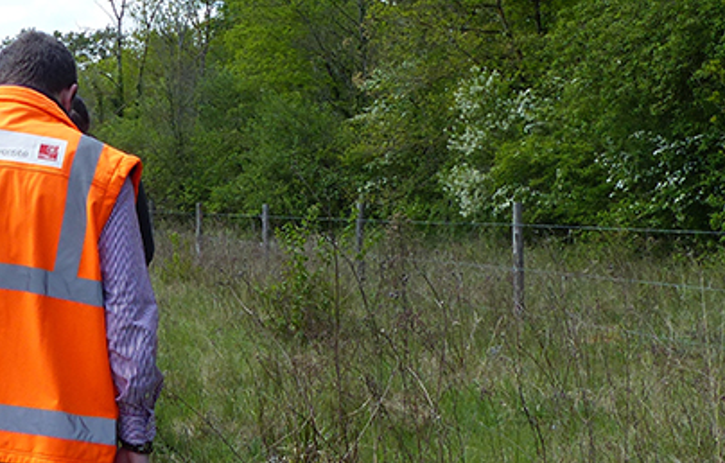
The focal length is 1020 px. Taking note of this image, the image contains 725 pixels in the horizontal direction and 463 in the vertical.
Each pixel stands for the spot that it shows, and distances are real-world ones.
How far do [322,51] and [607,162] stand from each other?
1592 cm

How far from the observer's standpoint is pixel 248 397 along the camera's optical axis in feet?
19.9

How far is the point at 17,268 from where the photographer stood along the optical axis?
2215mm

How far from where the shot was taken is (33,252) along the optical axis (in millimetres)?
2214

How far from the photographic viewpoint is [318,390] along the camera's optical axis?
16.0 ft

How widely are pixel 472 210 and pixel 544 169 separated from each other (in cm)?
151

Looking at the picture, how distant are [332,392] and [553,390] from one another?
3.34 feet

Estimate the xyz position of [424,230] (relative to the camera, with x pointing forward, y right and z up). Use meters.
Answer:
(19.14, 1.16, 0.01)

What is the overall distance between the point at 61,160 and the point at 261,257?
12431 mm

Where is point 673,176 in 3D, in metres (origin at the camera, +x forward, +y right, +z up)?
(14.04, 4.25, 0.74)

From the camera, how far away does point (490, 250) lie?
1546 cm

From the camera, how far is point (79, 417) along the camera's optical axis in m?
2.14

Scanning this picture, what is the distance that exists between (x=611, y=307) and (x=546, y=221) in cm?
1057

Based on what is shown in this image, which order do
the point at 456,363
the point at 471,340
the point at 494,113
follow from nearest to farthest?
the point at 456,363 → the point at 471,340 → the point at 494,113

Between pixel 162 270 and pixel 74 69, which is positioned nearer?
pixel 74 69

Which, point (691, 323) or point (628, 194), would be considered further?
point (628, 194)

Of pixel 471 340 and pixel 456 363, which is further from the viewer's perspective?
pixel 471 340

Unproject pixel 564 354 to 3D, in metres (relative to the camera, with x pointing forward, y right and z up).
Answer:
(5.25, 1.04, -0.64)

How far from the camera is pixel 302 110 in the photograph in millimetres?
25238

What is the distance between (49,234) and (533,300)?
6961 mm

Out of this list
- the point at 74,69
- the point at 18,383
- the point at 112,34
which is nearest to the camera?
the point at 18,383

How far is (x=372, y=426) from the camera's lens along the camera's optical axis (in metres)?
3.98

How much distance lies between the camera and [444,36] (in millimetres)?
20683
